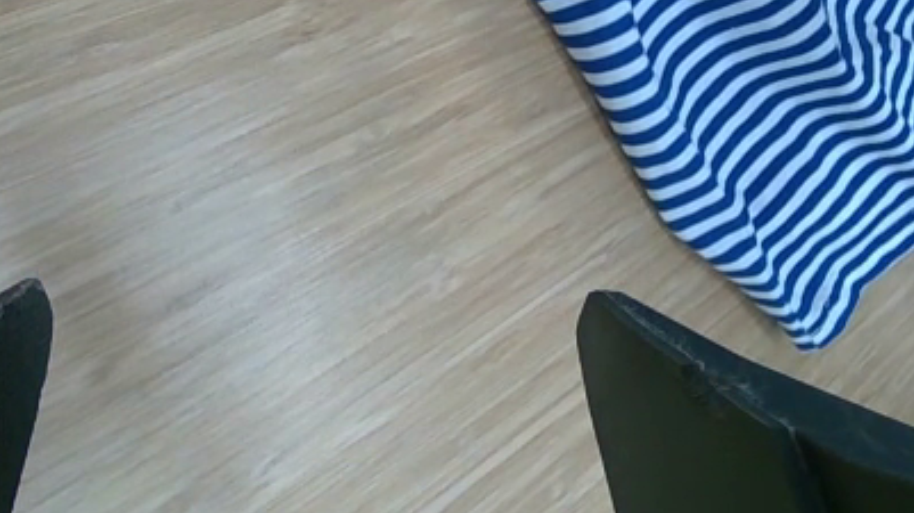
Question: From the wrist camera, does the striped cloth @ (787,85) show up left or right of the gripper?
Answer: Right.

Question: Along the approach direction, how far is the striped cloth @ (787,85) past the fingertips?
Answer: About 15.7 centimeters.

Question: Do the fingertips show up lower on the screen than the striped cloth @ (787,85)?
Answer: Yes.

